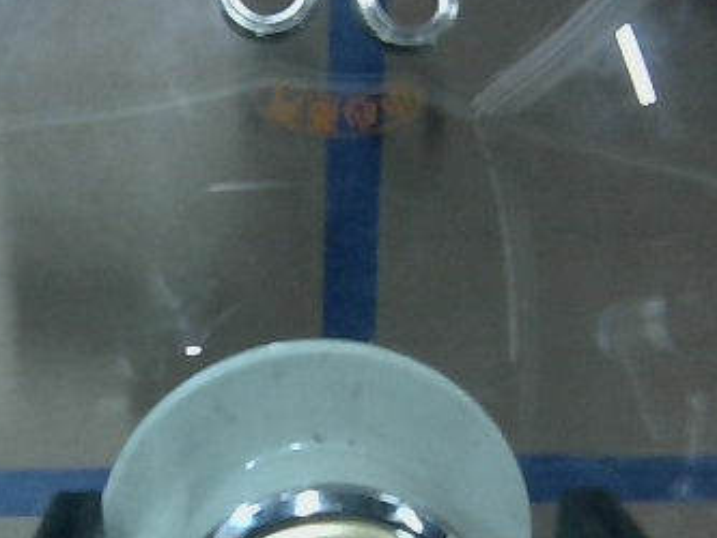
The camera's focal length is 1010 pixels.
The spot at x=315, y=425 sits 14.6cm from the camera.
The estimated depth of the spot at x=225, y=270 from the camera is 18.8cm.
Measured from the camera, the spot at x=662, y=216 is 19.7cm away.
